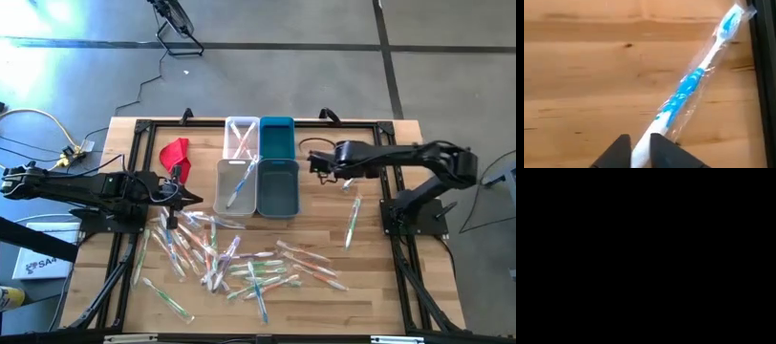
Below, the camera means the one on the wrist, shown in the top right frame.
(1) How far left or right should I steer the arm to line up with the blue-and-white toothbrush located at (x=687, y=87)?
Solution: right: 48 millimetres
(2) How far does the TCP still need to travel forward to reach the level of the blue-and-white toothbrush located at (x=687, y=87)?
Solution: 107 millimetres
